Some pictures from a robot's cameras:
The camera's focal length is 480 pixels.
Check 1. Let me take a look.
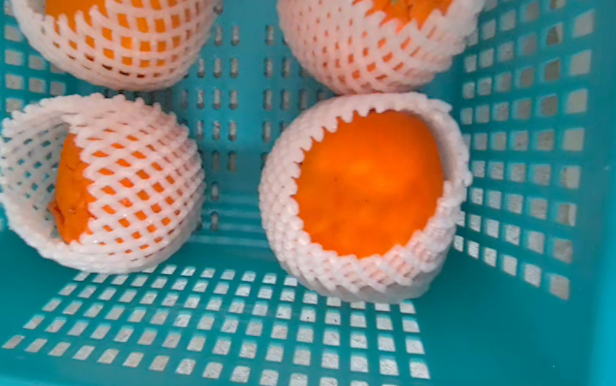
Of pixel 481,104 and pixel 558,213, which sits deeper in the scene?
pixel 481,104
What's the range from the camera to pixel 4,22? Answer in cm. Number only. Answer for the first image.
20.4
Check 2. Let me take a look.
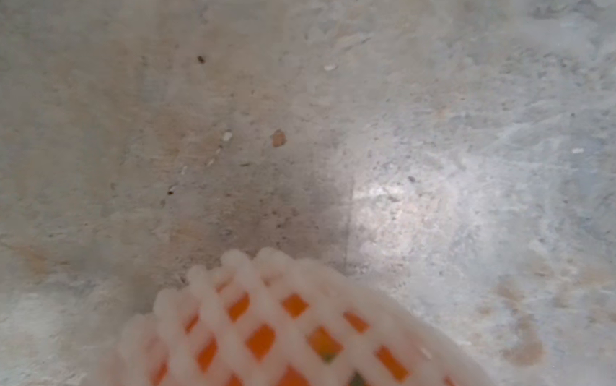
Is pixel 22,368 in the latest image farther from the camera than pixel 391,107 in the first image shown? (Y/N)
N
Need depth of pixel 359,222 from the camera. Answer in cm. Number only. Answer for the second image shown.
12.5
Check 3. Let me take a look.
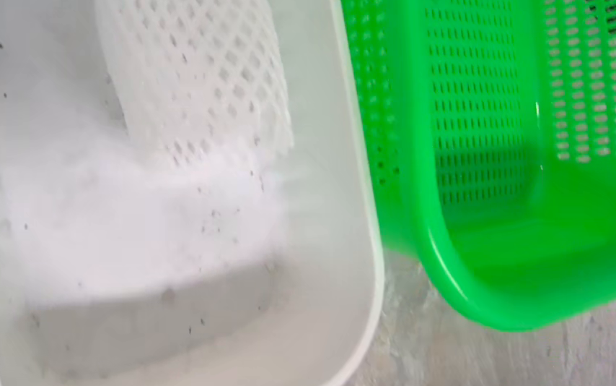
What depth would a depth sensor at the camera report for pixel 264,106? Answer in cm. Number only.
23.1
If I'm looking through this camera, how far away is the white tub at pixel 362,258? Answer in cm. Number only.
22.1
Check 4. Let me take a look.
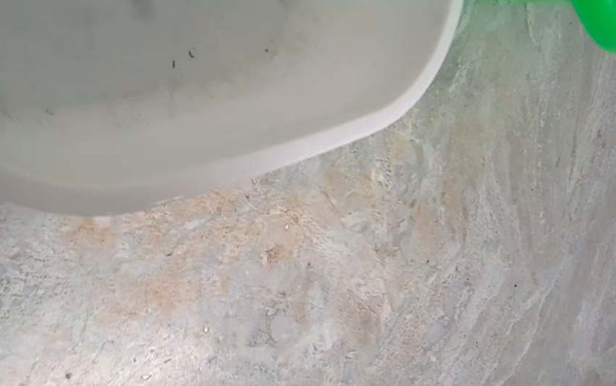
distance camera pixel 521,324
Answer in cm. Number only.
36.0
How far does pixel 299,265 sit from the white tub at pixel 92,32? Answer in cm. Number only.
12.2
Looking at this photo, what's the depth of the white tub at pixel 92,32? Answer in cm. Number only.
13.6
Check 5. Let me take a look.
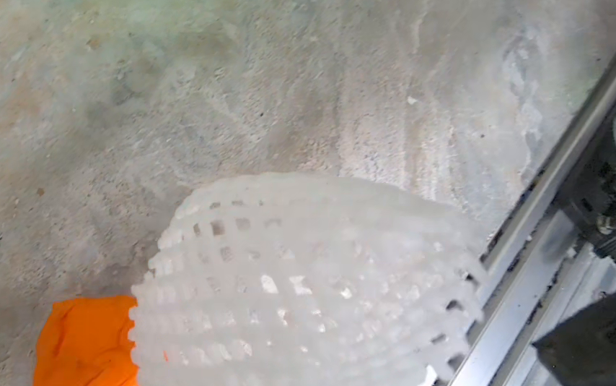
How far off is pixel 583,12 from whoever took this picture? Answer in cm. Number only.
45.0
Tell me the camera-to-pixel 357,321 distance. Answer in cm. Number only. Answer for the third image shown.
21.8
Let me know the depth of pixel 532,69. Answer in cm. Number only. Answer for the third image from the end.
39.4
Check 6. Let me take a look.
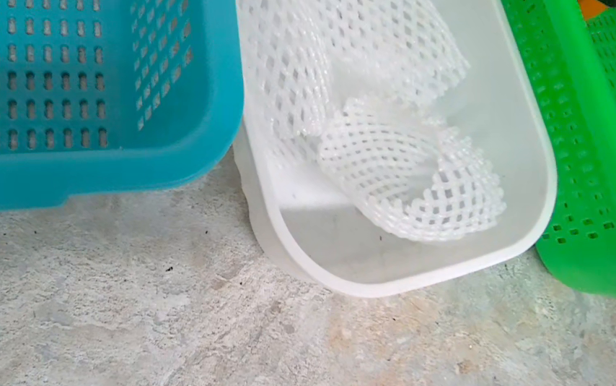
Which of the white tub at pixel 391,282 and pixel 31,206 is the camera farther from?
white tub at pixel 391,282
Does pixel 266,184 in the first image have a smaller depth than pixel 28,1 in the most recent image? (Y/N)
Y
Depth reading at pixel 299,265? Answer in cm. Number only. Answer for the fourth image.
21.2
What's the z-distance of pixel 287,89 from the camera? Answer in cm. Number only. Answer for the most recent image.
22.1
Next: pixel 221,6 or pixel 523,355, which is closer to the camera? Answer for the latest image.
pixel 221,6
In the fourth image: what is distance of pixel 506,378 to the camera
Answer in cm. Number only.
35.7
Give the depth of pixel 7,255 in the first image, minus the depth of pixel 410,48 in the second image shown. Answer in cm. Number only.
9.7
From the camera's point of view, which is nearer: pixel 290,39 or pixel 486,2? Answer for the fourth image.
pixel 290,39
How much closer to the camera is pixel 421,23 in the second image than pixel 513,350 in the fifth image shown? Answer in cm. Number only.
22.9
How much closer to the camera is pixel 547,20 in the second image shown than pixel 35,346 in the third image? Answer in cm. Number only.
7.3
